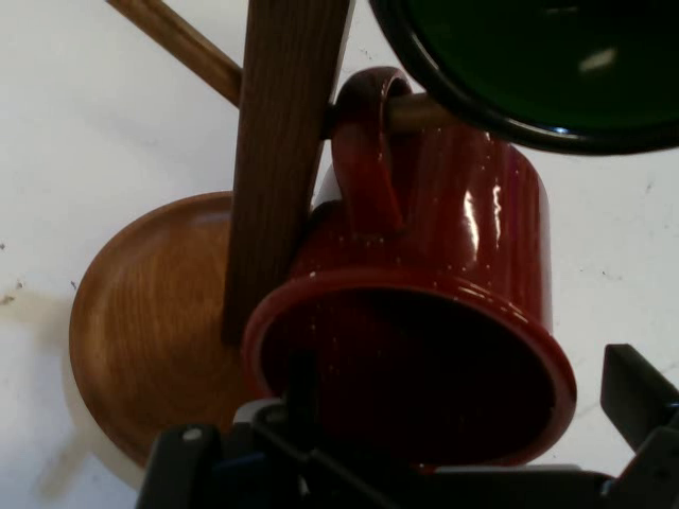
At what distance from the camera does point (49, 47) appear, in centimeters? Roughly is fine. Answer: 38 centimeters.
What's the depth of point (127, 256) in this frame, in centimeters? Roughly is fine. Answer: 28 centimeters.
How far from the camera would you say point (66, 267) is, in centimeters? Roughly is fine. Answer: 30 centimeters.
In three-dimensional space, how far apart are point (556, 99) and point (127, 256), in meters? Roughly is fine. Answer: 0.21 meters.
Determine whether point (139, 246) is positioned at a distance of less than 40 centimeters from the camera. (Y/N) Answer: Y.
